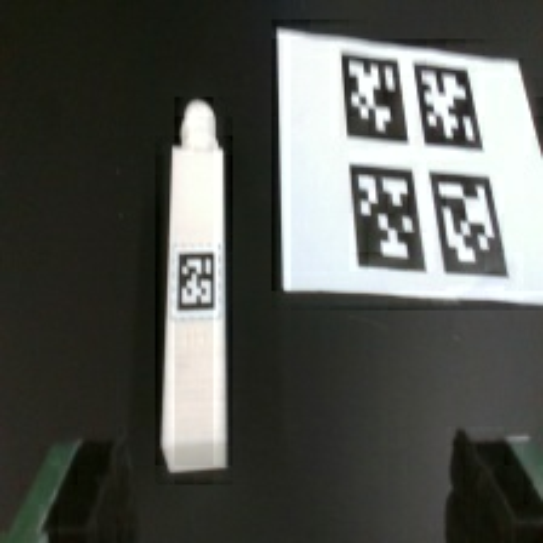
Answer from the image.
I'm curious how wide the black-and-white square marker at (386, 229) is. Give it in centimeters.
approx. 4.5cm
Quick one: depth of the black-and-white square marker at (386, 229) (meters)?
approx. 0.271m
